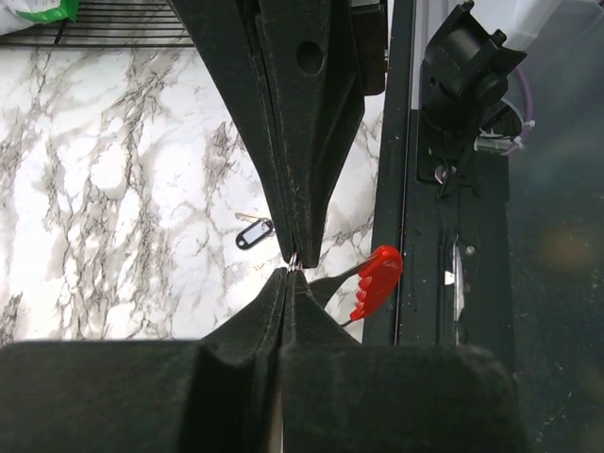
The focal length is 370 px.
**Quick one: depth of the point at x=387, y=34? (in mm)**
roughly 135 millimetres

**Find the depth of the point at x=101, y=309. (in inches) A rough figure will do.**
roughly 16 inches

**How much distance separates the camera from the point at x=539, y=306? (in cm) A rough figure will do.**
roughly 41 centimetres

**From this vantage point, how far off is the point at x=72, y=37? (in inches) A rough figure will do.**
roughly 21 inches

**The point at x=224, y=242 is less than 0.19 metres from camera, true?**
nope

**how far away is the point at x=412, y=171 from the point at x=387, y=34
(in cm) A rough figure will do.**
roughly 35 centimetres

